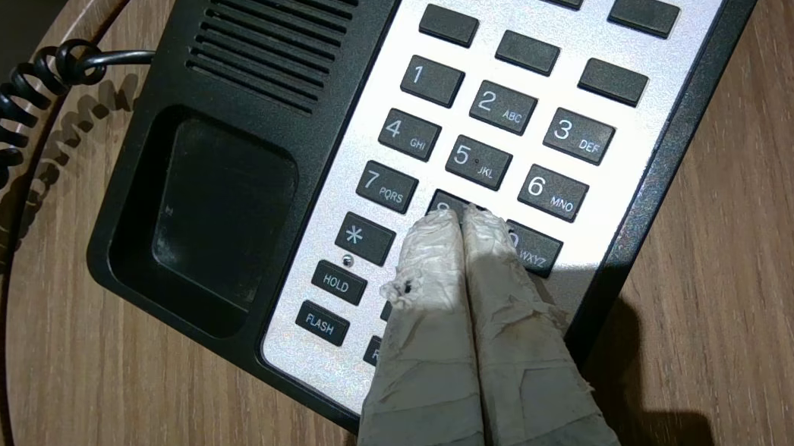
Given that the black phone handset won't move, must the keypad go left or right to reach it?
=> Left.
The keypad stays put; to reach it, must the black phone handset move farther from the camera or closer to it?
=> Closer.
